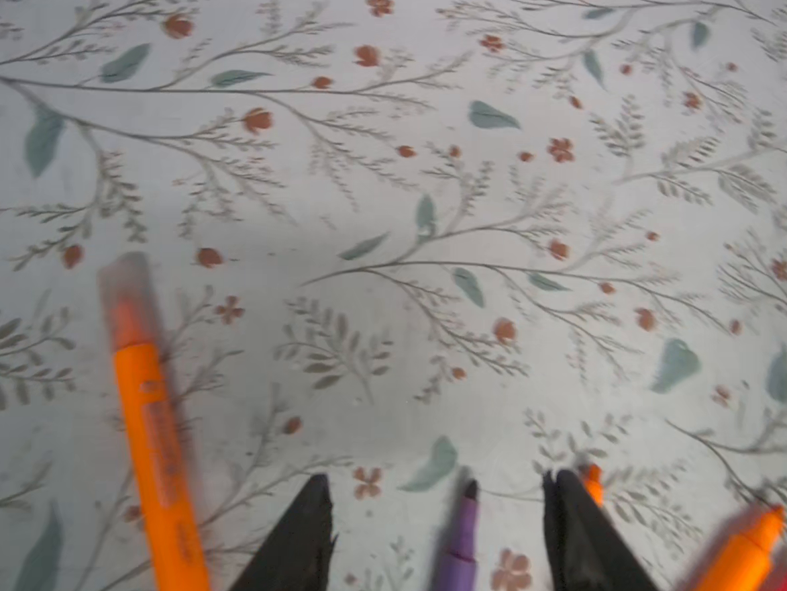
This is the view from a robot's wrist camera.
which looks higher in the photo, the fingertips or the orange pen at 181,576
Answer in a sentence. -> In the photo, the fingertips appear higher than the orange pen at 181,576.
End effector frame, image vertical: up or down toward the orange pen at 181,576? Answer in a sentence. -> For pointing at the orange pen at 181,576, the required shift in the wrist image is down.
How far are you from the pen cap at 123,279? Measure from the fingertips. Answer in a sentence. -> The straight-line distance between the gripper tips and the pen cap at 123,279 is 0.180 m.
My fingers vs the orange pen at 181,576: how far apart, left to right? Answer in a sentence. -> To be in line with the orange pen at 181,576, the fingertips should slide 0.089 m left.
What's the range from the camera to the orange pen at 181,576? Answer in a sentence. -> The depth at the orange pen at 181,576 is 0.157 m.
